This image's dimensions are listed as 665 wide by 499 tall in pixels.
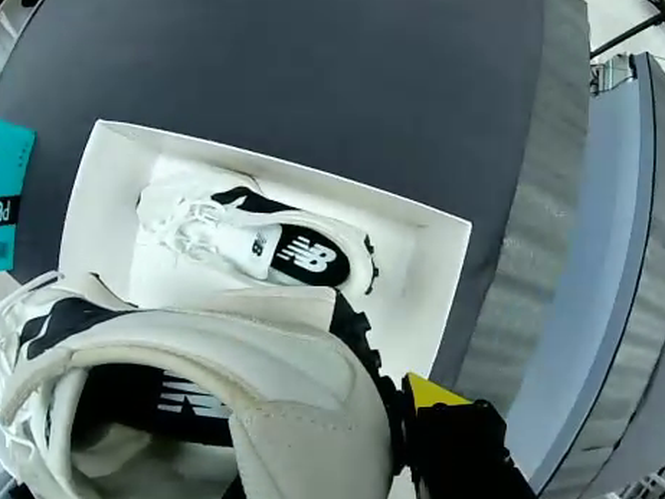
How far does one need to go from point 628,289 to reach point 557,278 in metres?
0.261

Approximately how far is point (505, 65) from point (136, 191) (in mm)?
559

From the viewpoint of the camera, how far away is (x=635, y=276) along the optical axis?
379mm

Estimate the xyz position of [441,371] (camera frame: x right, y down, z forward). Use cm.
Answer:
(14.4, 16.8, 37.2)

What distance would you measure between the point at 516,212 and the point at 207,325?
0.405 meters

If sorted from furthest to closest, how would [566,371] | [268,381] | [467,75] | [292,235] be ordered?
[566,371] > [467,75] > [292,235] > [268,381]

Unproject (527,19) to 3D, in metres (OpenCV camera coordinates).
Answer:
(0.324, -0.426, 0.342)

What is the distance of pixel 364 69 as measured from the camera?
1.160 ft

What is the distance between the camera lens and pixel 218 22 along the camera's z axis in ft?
1.151

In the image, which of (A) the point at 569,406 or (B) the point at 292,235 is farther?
(A) the point at 569,406

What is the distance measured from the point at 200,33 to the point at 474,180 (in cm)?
46.7

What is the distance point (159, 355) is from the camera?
6.9 centimetres

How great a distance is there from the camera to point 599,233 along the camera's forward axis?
1.688 feet

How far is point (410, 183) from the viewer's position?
0.359 meters

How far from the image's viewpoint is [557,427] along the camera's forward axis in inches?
17.78

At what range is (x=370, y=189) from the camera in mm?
221

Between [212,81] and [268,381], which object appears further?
[212,81]

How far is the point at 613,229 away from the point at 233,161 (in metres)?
0.754

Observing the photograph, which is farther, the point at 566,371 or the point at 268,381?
the point at 566,371

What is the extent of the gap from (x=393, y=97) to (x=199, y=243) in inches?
11.47

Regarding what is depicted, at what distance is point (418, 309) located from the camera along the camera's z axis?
28.2 centimetres

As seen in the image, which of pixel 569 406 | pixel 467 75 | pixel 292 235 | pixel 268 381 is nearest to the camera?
pixel 268 381

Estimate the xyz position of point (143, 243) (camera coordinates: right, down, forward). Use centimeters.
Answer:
(-26.7, -1.0, 36.6)
